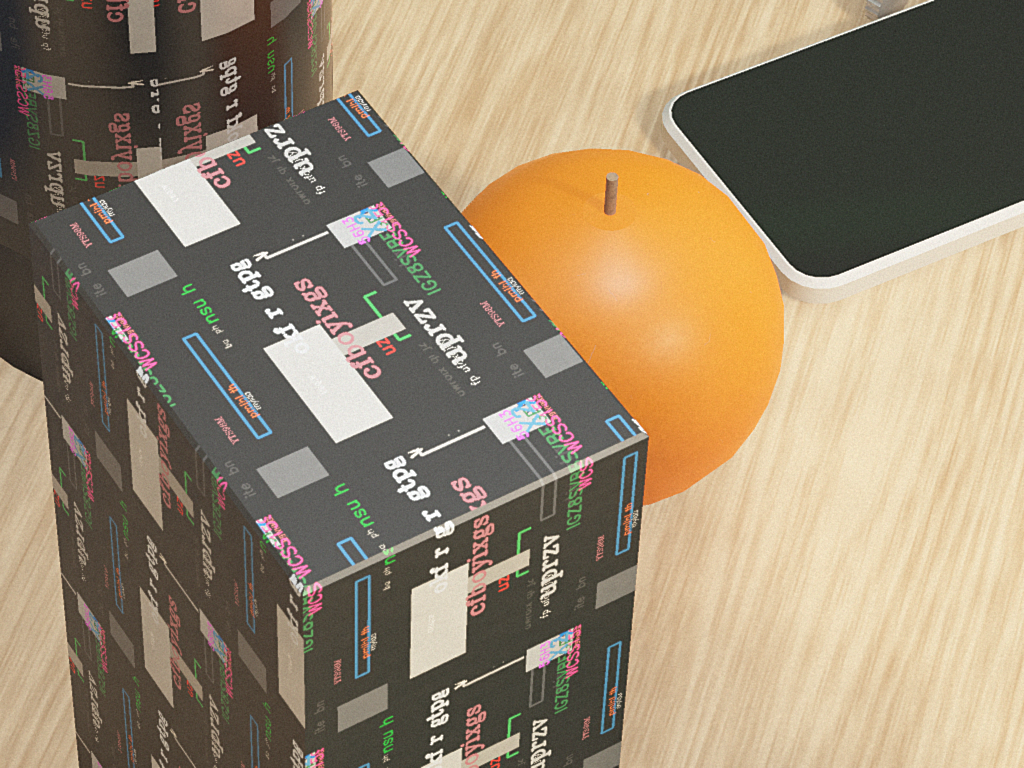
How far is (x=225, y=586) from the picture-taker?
0.629 meters

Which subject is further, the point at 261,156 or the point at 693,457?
the point at 693,457

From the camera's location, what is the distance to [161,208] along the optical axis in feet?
2.130

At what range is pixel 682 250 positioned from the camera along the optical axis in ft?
2.558

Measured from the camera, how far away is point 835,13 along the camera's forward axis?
3.053 feet

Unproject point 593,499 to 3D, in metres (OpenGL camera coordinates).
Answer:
(0.013, -0.019, -0.623)

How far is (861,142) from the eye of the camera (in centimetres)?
88.9

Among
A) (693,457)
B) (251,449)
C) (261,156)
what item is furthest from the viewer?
(693,457)

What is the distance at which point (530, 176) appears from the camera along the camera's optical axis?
796mm

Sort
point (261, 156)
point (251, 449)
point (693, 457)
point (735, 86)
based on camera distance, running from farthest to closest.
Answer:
point (735, 86) > point (693, 457) > point (261, 156) > point (251, 449)

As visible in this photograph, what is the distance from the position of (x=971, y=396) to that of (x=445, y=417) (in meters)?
0.256

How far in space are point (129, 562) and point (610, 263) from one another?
0.478ft

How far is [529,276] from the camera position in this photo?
0.777 metres

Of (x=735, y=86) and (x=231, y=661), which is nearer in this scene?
(x=231, y=661)

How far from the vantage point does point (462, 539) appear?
24.00 inches

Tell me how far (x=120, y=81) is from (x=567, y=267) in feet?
0.323

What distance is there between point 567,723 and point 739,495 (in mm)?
168

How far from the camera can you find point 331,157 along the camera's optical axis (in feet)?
2.161

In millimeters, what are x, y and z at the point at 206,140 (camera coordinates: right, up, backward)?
(-63, 51, -786)

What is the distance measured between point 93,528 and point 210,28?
125 millimetres

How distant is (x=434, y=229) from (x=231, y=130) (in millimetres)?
149

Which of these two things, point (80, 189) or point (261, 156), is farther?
point (80, 189)

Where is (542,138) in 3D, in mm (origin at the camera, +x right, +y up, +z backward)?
(7, 58, -899)
